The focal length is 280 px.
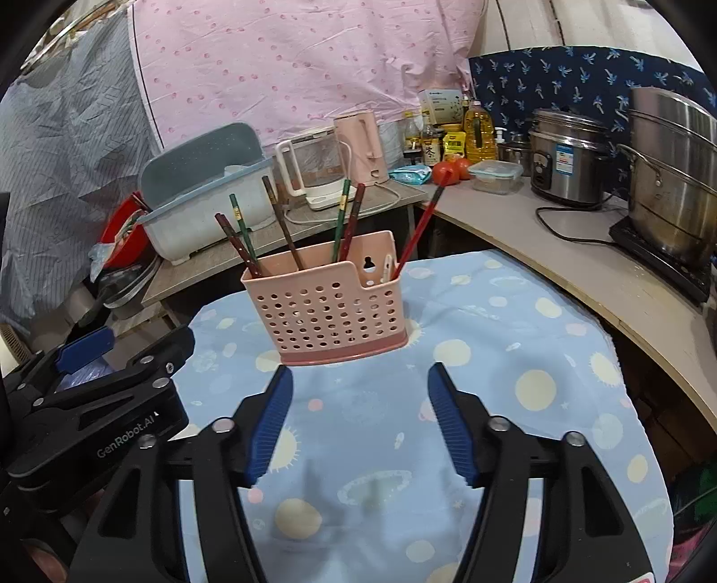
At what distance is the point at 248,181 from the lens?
60.4cm

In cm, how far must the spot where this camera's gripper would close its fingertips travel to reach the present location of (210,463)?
8.4

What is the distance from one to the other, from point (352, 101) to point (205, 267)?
76.2 cm

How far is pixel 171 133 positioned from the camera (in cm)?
62.7

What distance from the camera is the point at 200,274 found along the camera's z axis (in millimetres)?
576

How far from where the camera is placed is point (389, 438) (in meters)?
0.27

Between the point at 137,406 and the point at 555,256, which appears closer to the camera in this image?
the point at 137,406

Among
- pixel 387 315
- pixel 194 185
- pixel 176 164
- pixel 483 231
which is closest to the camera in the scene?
pixel 387 315

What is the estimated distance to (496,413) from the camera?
0.860ft

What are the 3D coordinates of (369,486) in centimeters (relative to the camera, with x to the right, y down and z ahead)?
(0.8, 18.2, 23.1)

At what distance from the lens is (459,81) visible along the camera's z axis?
2.951 feet

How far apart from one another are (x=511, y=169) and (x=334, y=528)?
89.2cm

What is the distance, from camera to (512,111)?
81.8cm

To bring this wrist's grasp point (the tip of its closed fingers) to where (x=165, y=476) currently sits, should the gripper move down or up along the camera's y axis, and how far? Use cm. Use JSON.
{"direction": "down", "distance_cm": 1.6}

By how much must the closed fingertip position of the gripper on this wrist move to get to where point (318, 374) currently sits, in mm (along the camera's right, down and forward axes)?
(-57, 61, 233)

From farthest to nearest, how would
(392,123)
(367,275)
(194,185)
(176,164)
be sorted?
(392,123)
(194,185)
(176,164)
(367,275)

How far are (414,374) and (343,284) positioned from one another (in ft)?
0.46

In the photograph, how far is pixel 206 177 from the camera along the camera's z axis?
2.411 feet

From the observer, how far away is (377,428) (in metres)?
0.28

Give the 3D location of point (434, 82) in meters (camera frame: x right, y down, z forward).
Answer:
(0.314, -0.939, 0.888)

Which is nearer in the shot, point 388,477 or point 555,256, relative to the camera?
point 388,477

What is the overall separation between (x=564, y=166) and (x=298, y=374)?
30.00 inches

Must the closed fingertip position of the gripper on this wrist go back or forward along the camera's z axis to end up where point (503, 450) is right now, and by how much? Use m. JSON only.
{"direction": "back", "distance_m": 0.068}

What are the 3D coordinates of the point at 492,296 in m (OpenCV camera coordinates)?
(0.214, -0.008, 0.415)

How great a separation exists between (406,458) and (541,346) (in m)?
0.22

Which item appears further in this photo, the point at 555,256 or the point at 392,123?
the point at 392,123

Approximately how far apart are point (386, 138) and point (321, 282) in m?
0.91
